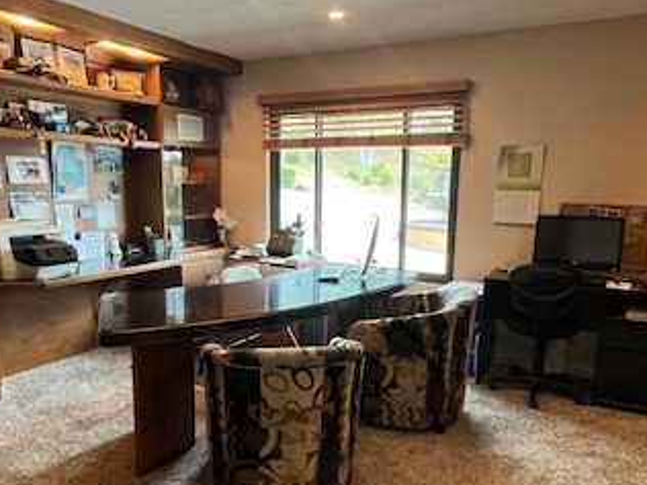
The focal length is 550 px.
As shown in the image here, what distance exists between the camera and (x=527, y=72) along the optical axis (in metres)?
4.00

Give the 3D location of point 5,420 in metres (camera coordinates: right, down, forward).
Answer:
(-1.85, 1.05, 3.13)

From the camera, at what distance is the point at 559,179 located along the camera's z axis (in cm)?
393

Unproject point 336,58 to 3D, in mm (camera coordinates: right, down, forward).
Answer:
(119, -1512, 4726)

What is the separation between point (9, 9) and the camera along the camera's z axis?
10.9 feet

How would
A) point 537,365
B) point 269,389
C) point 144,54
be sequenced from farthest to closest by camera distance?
point 144,54 → point 537,365 → point 269,389

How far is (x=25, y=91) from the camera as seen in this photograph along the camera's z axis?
393cm

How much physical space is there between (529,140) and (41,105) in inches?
136

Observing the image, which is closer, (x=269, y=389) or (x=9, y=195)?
(x=269, y=389)

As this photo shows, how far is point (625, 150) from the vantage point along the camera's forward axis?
12.2 ft

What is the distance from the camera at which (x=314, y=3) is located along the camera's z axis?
3.50 metres

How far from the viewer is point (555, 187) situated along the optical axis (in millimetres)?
3947

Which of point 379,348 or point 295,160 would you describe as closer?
point 379,348

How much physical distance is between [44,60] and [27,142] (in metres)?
0.57

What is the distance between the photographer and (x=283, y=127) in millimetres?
5028

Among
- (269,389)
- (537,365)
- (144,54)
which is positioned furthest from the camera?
(144,54)

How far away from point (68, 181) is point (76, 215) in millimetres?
272

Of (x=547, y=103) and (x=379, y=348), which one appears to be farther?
(x=547, y=103)

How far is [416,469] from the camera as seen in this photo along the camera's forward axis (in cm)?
259

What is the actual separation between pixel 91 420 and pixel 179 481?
0.95 meters

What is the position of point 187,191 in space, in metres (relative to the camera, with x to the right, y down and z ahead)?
(-1.26, -0.45, 5.18)

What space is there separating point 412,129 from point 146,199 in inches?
90.2

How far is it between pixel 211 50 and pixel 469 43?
211 centimetres
